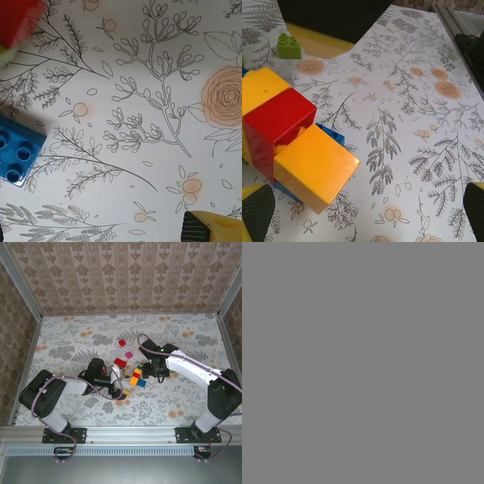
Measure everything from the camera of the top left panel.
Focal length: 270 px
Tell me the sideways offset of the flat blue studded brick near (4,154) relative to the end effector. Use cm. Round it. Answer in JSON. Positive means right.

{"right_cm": -5}

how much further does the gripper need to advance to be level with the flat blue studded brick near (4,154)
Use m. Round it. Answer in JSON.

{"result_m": 0.07}

